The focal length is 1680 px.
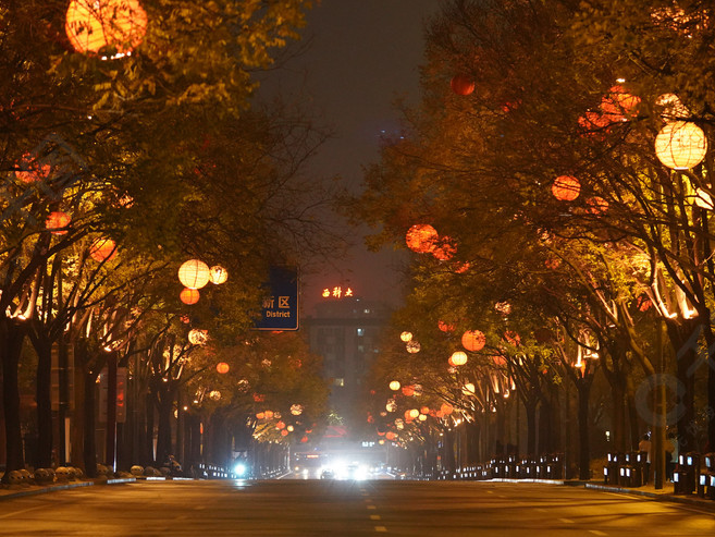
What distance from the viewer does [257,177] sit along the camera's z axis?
39.2 m

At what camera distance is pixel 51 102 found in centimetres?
2342

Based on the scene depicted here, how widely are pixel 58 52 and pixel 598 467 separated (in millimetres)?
59343

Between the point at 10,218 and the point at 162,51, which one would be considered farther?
the point at 10,218

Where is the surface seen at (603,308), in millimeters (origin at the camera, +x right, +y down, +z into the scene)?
(6870, 1125, 46925)

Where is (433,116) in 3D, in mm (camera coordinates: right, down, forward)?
(2016, -4031, 44553)

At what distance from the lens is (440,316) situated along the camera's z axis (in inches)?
2173

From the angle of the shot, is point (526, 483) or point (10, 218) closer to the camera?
point (10, 218)

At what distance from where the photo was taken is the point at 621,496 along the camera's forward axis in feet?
142

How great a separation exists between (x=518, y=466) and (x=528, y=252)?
115 ft

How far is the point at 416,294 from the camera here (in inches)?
2124

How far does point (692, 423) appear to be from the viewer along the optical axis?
43.3 meters

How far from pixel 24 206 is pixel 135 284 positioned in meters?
16.3

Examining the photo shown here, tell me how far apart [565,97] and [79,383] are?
27698 mm

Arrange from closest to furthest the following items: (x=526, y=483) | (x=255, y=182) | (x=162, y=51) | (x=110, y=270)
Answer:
(x=162, y=51), (x=255, y=182), (x=110, y=270), (x=526, y=483)

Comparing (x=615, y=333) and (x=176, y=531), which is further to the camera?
(x=615, y=333)

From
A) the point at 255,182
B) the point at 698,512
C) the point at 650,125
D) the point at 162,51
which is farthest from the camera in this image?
the point at 255,182

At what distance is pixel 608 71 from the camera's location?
94.9 feet

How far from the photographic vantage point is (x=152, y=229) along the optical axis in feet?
100

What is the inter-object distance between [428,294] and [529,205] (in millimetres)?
18214

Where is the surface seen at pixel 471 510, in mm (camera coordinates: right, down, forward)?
(2127, 4496, 31226)

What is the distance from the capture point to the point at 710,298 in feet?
142

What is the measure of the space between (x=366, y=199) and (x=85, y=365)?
12.6 m
